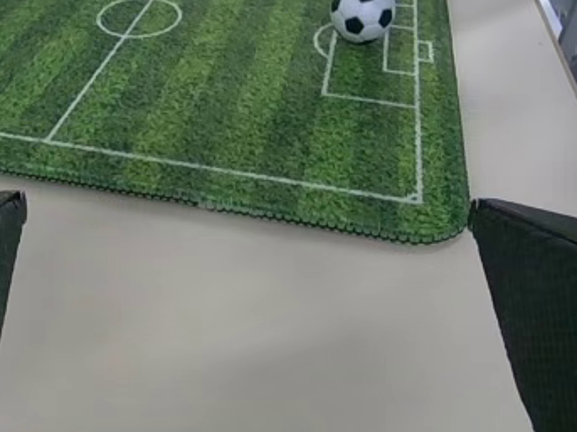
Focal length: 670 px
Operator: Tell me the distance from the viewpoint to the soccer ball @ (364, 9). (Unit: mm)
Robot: 241 millimeters
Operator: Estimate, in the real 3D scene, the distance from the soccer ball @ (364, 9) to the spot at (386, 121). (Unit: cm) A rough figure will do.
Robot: 5 centimeters
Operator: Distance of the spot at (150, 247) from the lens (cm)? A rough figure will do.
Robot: 16 centimeters
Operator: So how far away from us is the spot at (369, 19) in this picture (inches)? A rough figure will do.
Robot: 10 inches
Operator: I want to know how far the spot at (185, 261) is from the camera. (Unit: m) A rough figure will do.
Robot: 0.16 meters
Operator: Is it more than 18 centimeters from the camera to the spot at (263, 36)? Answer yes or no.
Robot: Yes
